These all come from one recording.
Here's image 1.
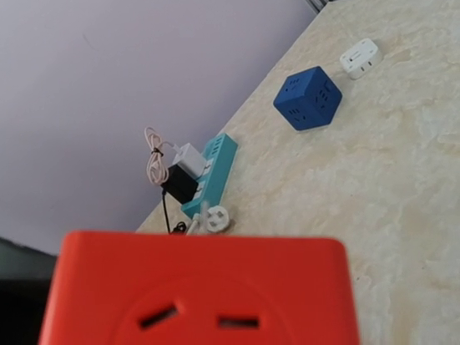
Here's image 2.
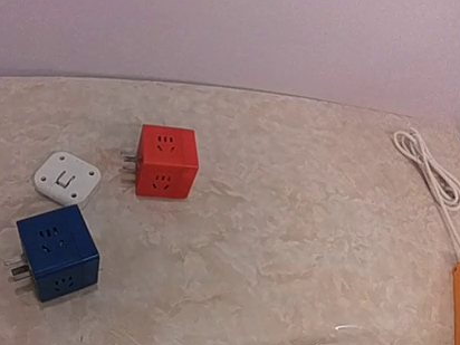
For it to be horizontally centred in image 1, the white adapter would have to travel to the left.
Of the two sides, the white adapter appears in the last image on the left.
